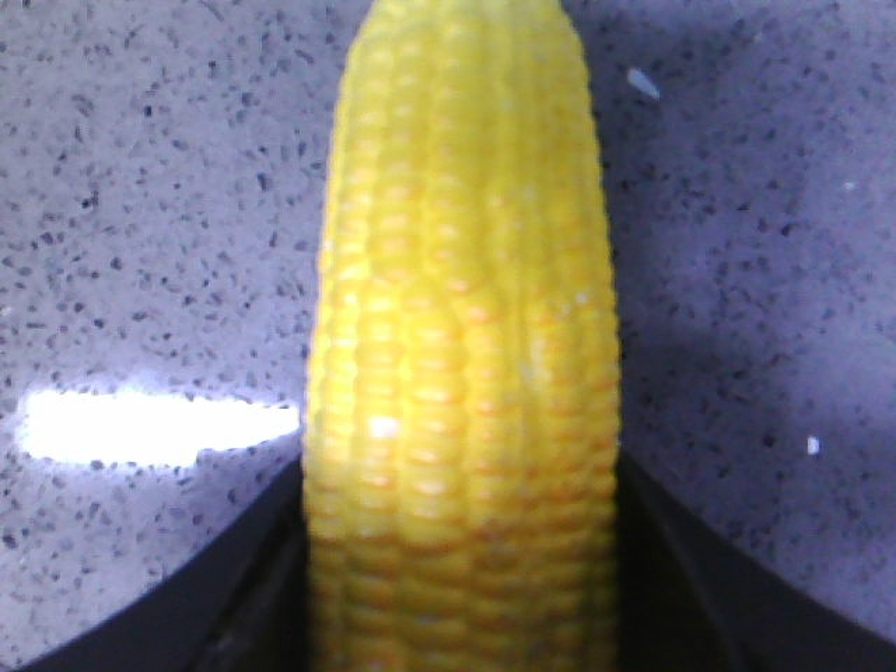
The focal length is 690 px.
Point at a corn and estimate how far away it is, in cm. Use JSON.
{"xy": [462, 364], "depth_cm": 8.3}
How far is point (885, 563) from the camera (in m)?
0.140
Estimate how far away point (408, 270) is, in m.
0.086
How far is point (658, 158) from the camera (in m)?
0.134
